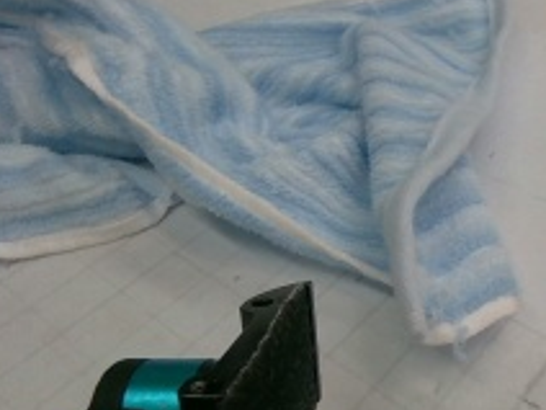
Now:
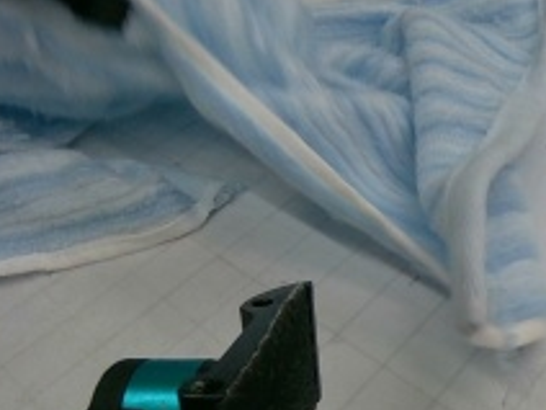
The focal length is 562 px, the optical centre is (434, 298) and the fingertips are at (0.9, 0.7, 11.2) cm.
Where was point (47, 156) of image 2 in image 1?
[13, 150]
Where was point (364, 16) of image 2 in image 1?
[323, 26]
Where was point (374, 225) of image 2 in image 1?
[322, 226]
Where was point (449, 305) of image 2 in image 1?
[392, 302]
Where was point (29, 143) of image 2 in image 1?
out of view
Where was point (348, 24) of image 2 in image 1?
[308, 33]
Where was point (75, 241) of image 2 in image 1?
[36, 232]
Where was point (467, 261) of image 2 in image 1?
[411, 263]
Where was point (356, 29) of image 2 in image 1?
[315, 38]
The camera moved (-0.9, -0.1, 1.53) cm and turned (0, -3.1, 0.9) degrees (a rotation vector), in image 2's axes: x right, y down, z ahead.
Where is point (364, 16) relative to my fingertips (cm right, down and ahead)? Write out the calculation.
In image 1: (323, 26)
Lens distortion: small
With the camera's turn undone = (323, 26) rotated by (0, 3.1, -0.9) degrees = (350, 30)
Shift in x = 350 - 364 = -14 px
Pixels from centre = 350 - 434 = -84 px
Depth = (focal length * move right - pixels from centre * move ahead) / shift = (562 * (-0.9) - (-84) * 1.53) / (-14) = (-505.8 - (-128.52)) / (-14) = -377.28 / (-14) = 26.9 cm
Right of the camera = (x - centre x) * depth / focal length = (364 - 434) * 26.9 / 562 = -3.4 cm
Down from the camera = (y - centre y) * depth / focal length = (16 - 298) * 26.9 / 562 = -13.5 cm
From the fingertips = (right, down, depth) - fingertips = (-3.4, -13.5, 26.9) - (0.9, 0.7, 11.2) = (-4.3, -14.2, 15.7) cm
Would closing now pinch that exact spot? no
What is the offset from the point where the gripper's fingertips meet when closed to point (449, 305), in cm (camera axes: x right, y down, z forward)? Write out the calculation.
In image 1: (392, 302)
Lens distortion: small
With the camera's turn undone = (392, 302) rotated by (0, 3.1, -0.9) degrees = (423, 302)
Shift in x = 423 - 449 = -26 px
Pixels from centre = 423 - 434 = -11 px
Depth = (focal length * move right - pixels from centre * move ahead) / shift = (562 * (-0.9) - (-11) * 1.53) / (-26) = (-505.8 - (-16.83)) / (-26) = -488.97 / (-26) = 18.8 cm
Right of the camera = (x - centre x) * depth / focal length = (449 - 434) * 18.8 / 562 = 0.5 cm
Down from the camera = (y - centre y) * depth / focal length = (305 - 298) * 18.8 / 562 = 0.2 cm
From the fingertips = (right, down, depth) - fingertips = (0.5, 0.2, 18.8) - (0.9, 0.7, 11.2) = (-0.4, -0.5, 7.6) cm
Would closing now pinch that exact spot? no
